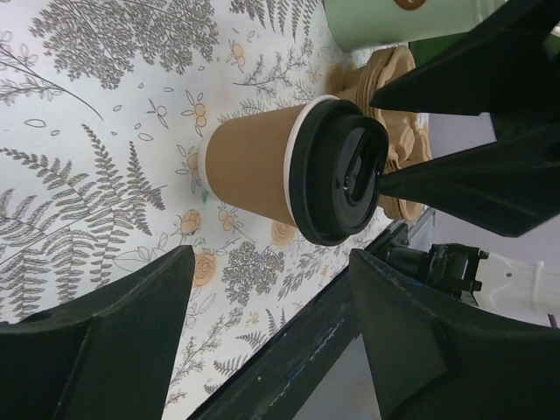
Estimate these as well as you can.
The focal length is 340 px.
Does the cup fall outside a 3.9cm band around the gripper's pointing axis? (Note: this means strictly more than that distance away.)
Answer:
no
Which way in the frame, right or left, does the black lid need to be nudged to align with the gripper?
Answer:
left
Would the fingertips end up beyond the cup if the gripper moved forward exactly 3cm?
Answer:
no
